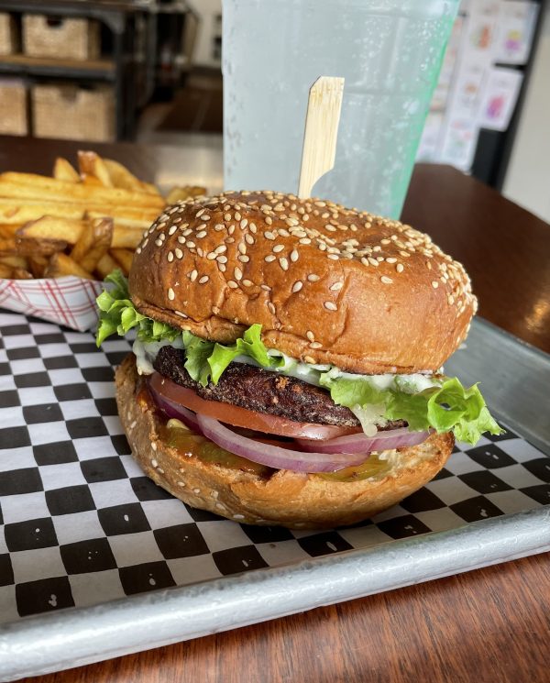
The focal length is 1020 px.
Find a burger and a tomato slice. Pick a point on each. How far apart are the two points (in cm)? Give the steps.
Burger: pixel (290, 359), depth ≈ 32.5 cm
Tomato slice: pixel (246, 414), depth ≈ 32.7 cm
Difference in the image plane ≈ 2.3 cm
Depth difference = 32.7 − 32.5 = 0.2 cm
Straight-line distance = √(difference in the image plane² + depth difference²) = √(2.3² + 0.2²) = 2.3 cm
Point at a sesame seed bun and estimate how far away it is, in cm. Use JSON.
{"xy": [305, 282], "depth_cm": 32.0}
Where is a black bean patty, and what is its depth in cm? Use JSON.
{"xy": [261, 392], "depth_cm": 32.5}
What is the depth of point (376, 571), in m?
0.273
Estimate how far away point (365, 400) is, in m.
0.323
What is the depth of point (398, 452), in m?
0.347
